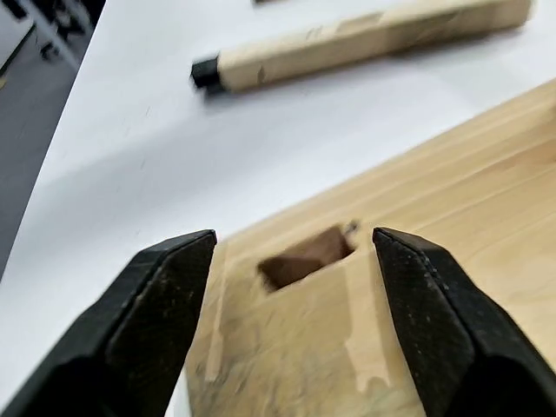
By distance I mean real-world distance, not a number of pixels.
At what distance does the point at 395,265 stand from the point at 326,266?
0.029m

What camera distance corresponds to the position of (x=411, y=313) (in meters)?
0.072

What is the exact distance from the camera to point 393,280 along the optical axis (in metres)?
0.083

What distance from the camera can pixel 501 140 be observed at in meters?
0.121

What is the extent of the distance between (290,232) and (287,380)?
0.056 metres

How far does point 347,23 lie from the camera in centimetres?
19.5

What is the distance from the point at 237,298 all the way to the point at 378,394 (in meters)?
0.057

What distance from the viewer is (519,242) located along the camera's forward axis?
0.095 m

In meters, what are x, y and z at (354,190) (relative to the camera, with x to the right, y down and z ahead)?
(0.032, -0.015, 0.125)

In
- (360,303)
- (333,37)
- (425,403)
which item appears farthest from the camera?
(333,37)

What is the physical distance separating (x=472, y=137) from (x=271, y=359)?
0.133 metres

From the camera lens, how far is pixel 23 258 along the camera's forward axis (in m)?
0.193

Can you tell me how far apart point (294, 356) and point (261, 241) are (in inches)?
1.91

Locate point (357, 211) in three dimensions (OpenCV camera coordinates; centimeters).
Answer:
(3.1, -0.4, 11.7)

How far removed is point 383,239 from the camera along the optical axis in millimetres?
91

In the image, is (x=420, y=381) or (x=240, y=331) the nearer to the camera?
(x=420, y=381)

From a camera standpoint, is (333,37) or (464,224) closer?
(464,224)

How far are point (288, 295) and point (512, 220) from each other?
8.9 centimetres

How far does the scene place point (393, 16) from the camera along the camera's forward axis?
18.6 cm

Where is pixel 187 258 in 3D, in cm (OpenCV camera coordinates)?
(-3.0, 1.1, 7.8)

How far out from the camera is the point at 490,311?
0.055m

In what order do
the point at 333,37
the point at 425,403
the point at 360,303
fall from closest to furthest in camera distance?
the point at 425,403 < the point at 360,303 < the point at 333,37

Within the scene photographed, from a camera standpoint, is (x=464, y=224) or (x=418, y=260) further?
(x=464, y=224)
